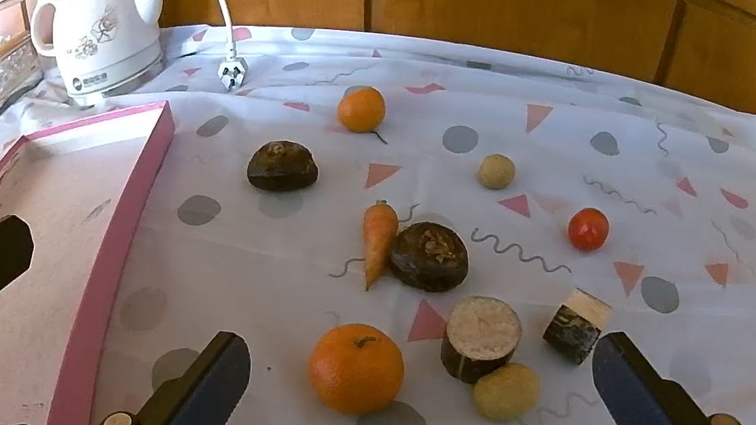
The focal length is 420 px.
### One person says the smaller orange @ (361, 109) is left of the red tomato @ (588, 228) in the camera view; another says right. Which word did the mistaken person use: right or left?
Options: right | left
right

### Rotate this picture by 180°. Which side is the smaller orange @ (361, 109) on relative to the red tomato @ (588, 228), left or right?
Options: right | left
right

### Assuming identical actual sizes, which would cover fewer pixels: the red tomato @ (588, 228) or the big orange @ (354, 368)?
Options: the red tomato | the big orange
the red tomato

